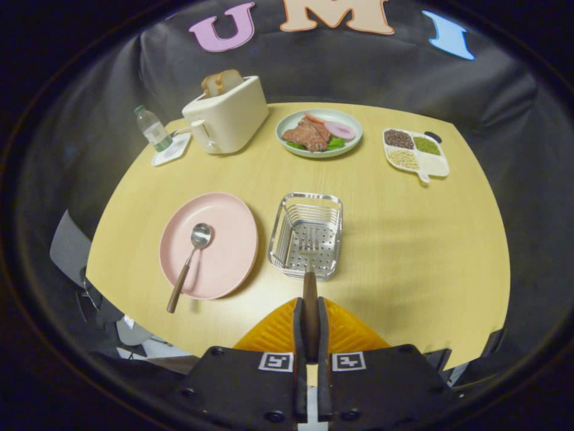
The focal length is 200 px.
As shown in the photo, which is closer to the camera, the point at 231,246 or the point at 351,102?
the point at 231,246

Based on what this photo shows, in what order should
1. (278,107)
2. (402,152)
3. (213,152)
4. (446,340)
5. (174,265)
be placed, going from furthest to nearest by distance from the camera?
(278,107) > (213,152) > (402,152) > (174,265) > (446,340)

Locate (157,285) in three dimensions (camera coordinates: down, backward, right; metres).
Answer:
(0.162, -0.321, -0.281)

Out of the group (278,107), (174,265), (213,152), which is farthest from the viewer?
(278,107)

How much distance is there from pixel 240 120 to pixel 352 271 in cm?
42.4

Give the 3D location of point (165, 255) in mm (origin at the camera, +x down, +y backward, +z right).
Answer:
(84, -323, -242)

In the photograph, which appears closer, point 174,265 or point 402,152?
point 174,265

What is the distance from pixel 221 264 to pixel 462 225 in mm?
451

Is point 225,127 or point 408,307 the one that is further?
point 225,127

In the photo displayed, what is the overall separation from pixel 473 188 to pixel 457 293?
0.281 m

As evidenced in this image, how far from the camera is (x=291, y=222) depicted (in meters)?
0.286

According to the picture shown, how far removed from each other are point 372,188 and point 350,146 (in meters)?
0.115

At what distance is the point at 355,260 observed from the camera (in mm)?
279

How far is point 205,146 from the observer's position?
1.416ft

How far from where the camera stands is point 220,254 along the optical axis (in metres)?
0.325

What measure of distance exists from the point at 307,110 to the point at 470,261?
562mm

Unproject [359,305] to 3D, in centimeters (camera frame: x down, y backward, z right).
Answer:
(14.9, -24.0, 10.0)

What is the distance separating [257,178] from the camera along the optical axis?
408mm

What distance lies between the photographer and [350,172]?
37.2 cm

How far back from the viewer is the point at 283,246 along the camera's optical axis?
0.267 m

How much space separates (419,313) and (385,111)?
639mm

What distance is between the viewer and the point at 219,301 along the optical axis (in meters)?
0.285

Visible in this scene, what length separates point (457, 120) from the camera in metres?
0.410
